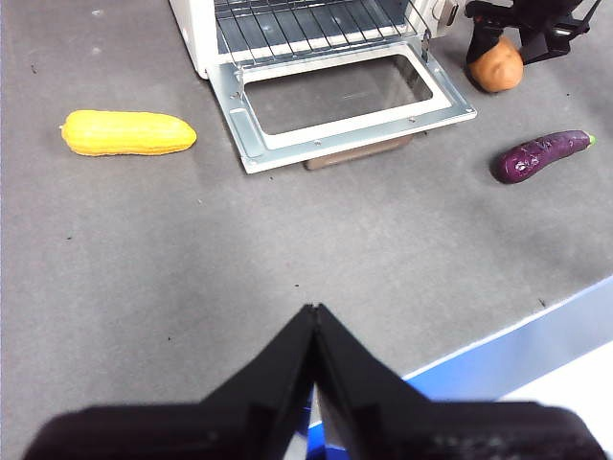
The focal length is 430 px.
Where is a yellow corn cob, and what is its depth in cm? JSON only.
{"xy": [92, 133], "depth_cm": 45.8}
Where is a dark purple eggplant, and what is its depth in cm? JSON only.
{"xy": [527, 158], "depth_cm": 51.8}
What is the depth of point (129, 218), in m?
0.46
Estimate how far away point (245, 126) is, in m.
0.47
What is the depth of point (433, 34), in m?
0.61
